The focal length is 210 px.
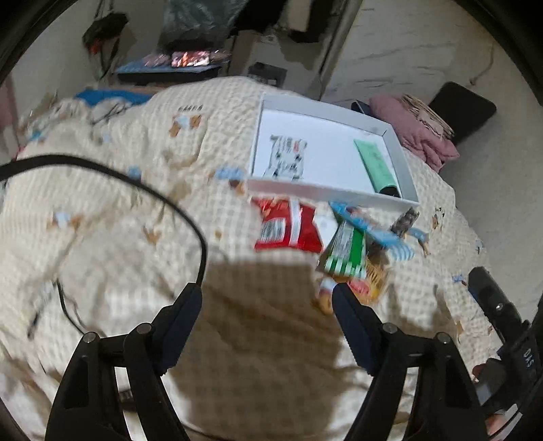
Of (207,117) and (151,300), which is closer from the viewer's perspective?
(151,300)

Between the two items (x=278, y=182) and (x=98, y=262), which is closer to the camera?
(x=98, y=262)

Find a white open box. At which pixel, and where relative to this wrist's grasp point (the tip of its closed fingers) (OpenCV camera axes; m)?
[339, 155], offset (0.123, -0.162, 0.187)

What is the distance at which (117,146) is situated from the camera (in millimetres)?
302

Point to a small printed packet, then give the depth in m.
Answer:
(287, 160), 0.280 m

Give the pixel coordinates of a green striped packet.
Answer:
(344, 251)

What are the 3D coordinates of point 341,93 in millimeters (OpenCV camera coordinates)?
(486, -883, 1052)

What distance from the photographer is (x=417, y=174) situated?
0.337 meters

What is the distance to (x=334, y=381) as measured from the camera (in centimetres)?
13.9

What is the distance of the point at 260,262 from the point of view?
22.4 centimetres

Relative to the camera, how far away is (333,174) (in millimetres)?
300

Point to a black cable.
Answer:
(181, 212)

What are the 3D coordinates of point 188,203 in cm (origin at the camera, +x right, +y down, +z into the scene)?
(-10.8, -3.9, 27.5)

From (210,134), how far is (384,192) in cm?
30.0

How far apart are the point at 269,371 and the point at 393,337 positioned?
0.366 ft

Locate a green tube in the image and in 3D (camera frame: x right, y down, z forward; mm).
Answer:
[374,164], at (180, -112, 299)

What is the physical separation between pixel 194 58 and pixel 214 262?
848mm

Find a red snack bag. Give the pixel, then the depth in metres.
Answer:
[288, 227], 0.230 metres

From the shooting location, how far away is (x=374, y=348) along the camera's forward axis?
0.062 meters

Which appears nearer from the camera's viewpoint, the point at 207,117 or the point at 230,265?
the point at 230,265

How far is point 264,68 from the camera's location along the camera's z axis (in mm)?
1201

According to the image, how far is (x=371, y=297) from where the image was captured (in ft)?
0.672

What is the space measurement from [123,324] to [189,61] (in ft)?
2.946
